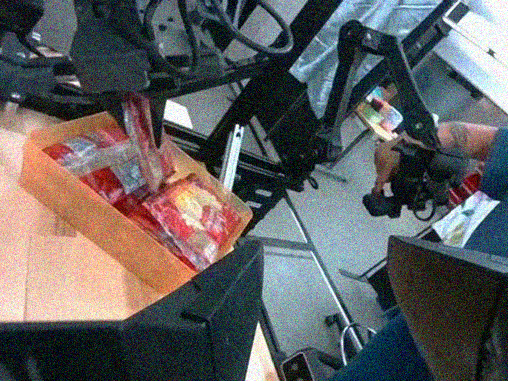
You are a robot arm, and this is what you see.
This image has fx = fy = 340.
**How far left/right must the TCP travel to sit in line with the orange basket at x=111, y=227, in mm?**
left: 216 mm

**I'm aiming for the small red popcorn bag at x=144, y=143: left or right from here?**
left

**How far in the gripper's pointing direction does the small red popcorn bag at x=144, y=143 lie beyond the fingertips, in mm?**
271 mm

